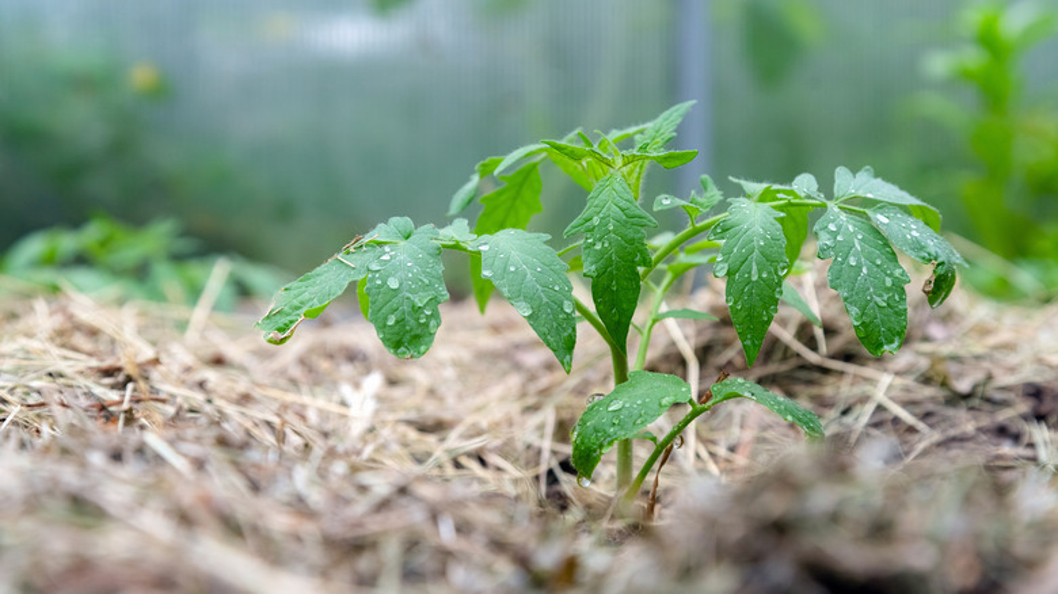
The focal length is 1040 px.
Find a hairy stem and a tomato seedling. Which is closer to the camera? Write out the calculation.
Hairy stem: at (661, 449), depth: about 34.6 cm
Tomato seedling: at (632, 271), depth: about 31.3 cm
Compare the depths: 31.3 < 34.6
Answer: tomato seedling
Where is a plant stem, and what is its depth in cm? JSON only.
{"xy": [617, 380], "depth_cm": 36.6}
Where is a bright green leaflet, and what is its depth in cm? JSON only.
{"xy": [613, 251], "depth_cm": 31.3}
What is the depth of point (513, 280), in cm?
30.7
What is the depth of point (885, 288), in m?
0.31
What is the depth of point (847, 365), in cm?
49.9
